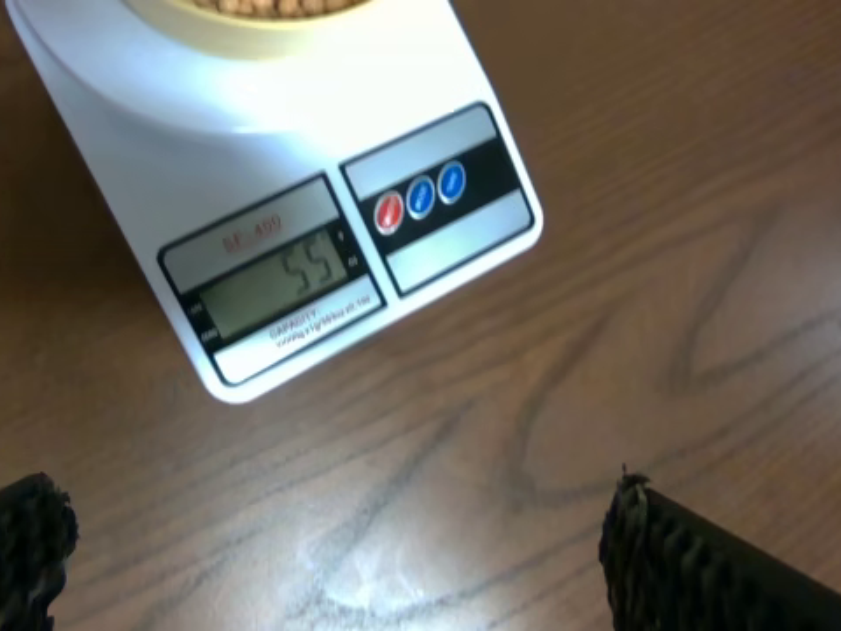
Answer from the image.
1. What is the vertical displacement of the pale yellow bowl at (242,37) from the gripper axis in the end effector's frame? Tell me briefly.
You need 7.2 cm up.
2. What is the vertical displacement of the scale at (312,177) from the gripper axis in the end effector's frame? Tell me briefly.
You need 2.6 cm up.
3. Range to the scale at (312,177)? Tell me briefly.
The camera is 20.8 cm from the scale at (312,177).
